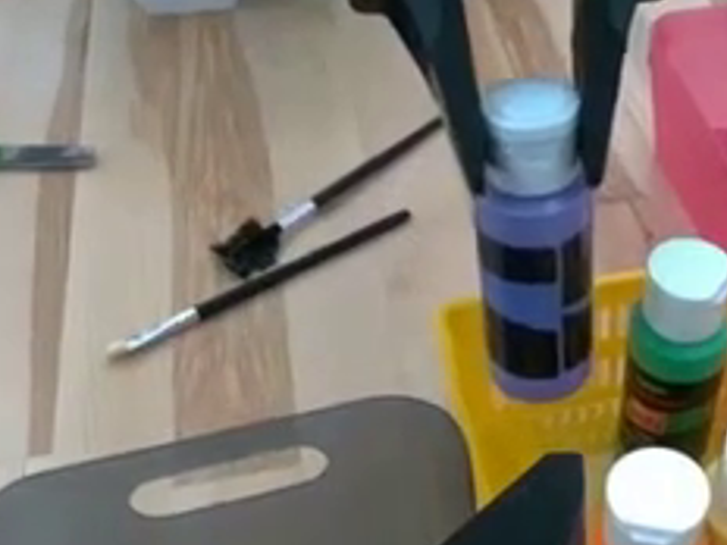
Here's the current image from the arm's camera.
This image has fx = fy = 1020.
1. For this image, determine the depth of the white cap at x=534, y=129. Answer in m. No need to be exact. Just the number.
0.26
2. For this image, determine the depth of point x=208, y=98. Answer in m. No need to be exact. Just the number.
0.56
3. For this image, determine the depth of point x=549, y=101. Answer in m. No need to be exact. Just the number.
0.27
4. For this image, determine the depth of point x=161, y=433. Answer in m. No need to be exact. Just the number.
0.41
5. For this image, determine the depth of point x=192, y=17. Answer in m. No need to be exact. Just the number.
0.62
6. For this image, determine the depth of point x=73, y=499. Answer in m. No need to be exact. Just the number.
0.31
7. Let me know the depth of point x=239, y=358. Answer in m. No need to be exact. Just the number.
0.43
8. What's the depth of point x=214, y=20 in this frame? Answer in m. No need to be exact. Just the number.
0.61
